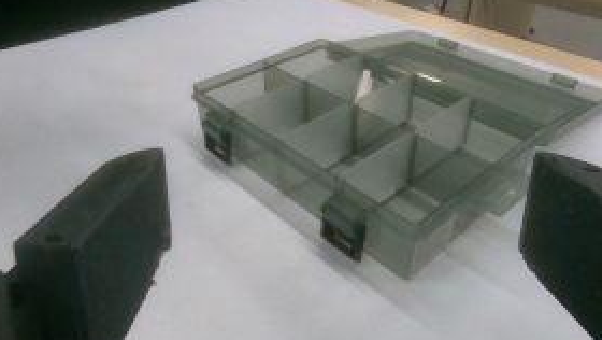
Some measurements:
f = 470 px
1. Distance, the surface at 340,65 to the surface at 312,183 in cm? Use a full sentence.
A straight line from the surface at 340,65 to the surface at 312,183 would be 12.9 centimeters long.
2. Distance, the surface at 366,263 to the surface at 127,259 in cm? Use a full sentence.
A straight line from the surface at 366,263 to the surface at 127,259 would be 19.5 centimeters long.
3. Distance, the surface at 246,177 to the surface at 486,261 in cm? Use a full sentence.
A straight line from the surface at 246,177 to the surface at 486,261 would be 15.4 centimeters long.
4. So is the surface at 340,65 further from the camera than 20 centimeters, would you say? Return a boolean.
true
